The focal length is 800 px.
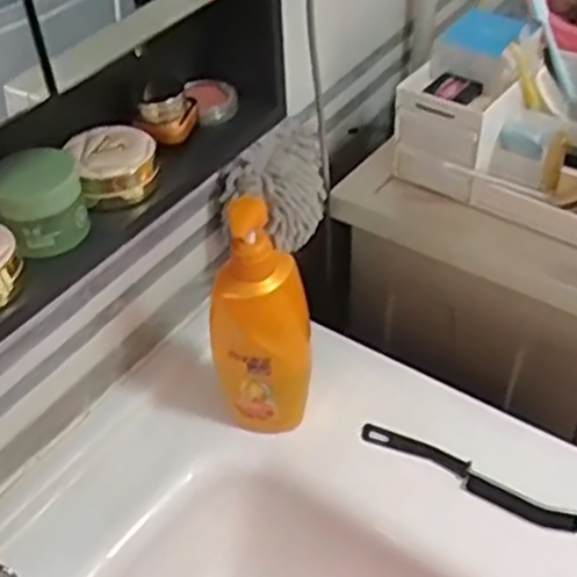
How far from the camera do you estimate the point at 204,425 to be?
816mm

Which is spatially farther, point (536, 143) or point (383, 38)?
point (383, 38)

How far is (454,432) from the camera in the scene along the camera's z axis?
78.2 cm

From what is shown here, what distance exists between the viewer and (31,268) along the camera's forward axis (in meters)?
0.557

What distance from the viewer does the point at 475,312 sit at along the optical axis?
0.843m

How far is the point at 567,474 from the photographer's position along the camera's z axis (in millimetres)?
754

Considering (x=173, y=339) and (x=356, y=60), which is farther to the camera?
(x=356, y=60)

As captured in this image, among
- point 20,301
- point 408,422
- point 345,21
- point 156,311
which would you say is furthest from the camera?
point 345,21

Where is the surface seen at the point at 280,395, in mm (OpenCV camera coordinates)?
(-8, 101, 760)

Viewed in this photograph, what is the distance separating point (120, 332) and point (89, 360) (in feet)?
0.132

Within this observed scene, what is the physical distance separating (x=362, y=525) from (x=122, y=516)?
0.228 metres

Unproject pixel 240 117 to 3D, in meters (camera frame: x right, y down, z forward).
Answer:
(-0.040, -0.144, 0.683)

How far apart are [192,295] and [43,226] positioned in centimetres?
35.4

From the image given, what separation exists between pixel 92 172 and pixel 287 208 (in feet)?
0.919

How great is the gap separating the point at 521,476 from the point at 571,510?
0.051 metres

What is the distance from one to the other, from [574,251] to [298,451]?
331 mm

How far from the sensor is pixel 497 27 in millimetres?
806

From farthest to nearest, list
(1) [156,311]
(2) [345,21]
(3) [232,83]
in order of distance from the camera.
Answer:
(2) [345,21] → (1) [156,311] → (3) [232,83]

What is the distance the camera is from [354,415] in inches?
31.57

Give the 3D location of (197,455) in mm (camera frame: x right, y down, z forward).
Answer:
(-91, 169, 802)

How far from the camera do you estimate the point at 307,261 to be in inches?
37.81

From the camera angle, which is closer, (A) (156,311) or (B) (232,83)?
(B) (232,83)

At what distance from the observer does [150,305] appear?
2.880 feet
